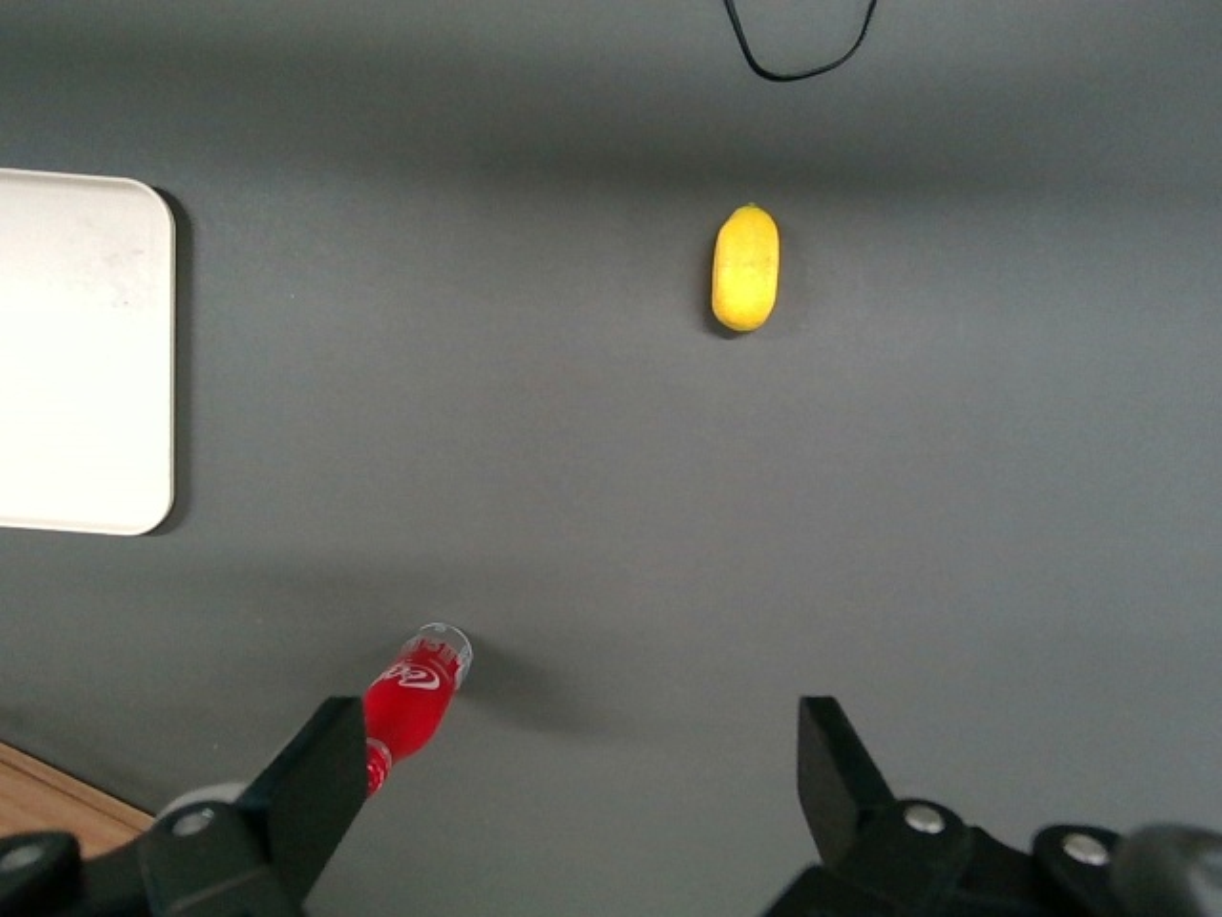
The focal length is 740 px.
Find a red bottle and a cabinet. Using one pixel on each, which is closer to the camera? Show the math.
Red bottle: pixel (411, 700), depth ≈ 47.3 cm
Cabinet: pixel (37, 795), depth ≈ 57.4 cm
Comparison: 47.3 < 57.4
Answer: red bottle
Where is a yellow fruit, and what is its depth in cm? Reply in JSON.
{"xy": [745, 268], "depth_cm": 51.7}
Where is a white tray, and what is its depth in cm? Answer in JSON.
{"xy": [77, 352], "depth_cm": 56.2}
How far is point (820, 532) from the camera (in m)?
0.586
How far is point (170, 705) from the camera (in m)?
0.596
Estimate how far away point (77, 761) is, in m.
0.600
